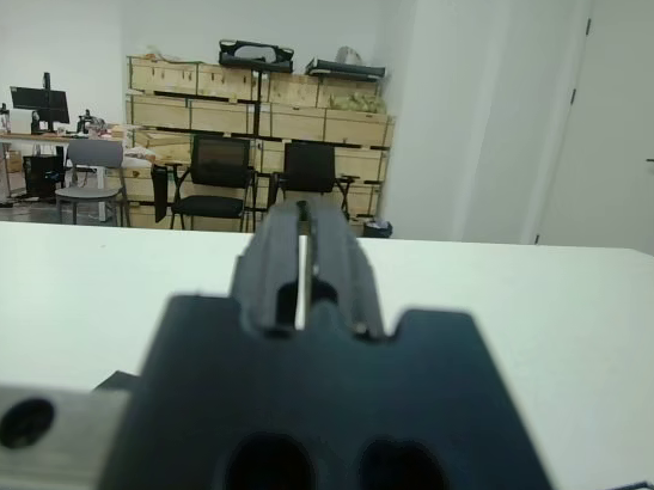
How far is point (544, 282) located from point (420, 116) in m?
2.54

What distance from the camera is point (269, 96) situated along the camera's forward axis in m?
2.87

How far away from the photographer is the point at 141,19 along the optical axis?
285.1 cm

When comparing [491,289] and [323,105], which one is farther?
[323,105]

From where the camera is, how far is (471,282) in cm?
54.4

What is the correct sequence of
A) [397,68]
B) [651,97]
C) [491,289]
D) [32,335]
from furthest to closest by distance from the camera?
1. [397,68]
2. [651,97]
3. [491,289]
4. [32,335]

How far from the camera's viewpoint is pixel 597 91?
2.62 m

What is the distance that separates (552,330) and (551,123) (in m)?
3.14

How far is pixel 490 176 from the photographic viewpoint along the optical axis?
9.897 feet

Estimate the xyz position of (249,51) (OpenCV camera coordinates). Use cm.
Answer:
(-63.2, -157.6, 279.8)

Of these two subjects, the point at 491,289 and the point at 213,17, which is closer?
the point at 491,289

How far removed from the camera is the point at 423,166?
2.95m

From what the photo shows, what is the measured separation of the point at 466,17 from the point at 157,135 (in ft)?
8.41

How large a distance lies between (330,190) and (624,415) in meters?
2.60

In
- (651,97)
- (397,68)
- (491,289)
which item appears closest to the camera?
(491,289)

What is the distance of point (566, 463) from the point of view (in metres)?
0.24

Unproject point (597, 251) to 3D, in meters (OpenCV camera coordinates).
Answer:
(0.578, 0.014, 0.804)

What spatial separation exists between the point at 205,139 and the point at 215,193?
39.6cm

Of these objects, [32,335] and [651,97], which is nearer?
[32,335]

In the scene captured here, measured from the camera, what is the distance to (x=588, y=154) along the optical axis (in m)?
2.71

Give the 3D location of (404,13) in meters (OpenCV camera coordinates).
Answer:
(0.603, -1.804, 2.763)

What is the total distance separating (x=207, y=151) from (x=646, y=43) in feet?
9.64

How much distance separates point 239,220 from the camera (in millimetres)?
2545
